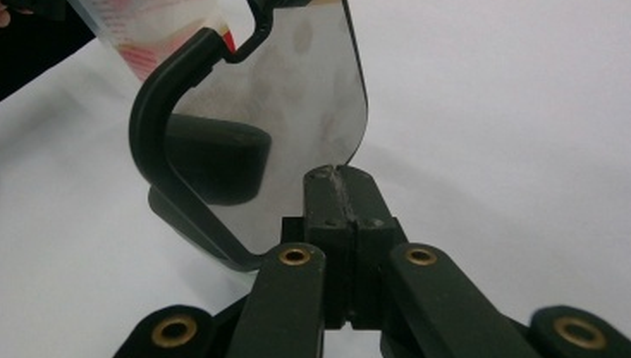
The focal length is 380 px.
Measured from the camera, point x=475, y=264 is 8 inches away.
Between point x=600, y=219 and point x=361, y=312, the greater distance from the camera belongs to point x=600, y=219.
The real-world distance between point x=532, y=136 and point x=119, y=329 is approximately 11 inches.
